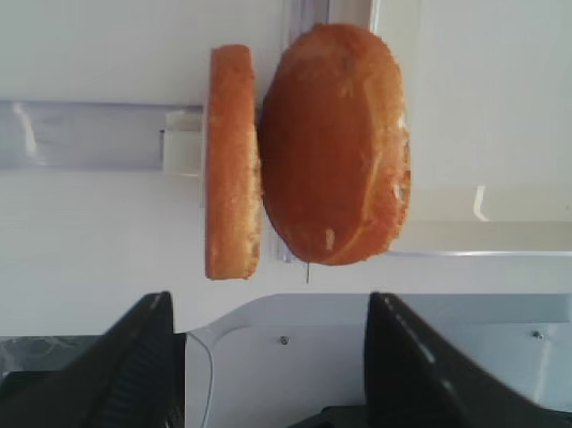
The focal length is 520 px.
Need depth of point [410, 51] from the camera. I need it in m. 0.261 m
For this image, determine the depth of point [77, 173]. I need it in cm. 25.8 cm
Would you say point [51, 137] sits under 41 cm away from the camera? Yep
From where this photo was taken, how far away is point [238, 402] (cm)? 57.0 cm
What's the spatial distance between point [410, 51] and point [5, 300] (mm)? 245 mm
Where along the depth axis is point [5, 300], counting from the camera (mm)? 275 mm
